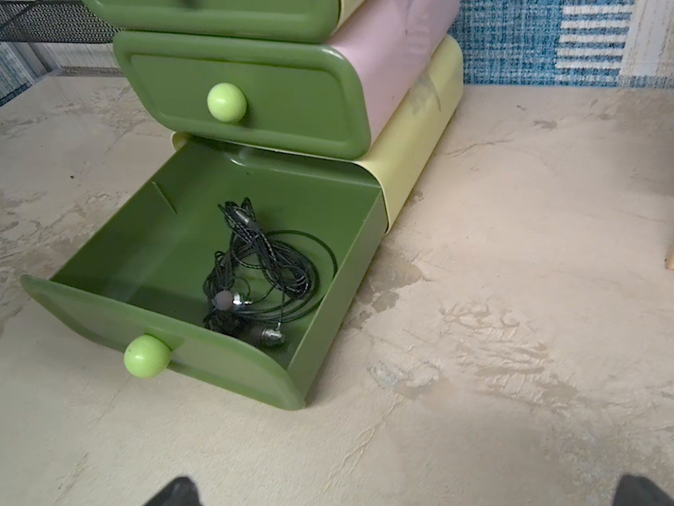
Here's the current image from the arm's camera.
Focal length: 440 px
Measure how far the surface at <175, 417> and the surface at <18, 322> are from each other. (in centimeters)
18.3
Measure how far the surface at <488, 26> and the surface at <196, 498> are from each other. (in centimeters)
51.6
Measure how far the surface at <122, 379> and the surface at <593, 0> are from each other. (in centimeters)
53.2
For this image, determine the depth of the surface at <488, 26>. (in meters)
0.476
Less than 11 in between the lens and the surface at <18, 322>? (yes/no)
no
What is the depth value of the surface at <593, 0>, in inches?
16.4
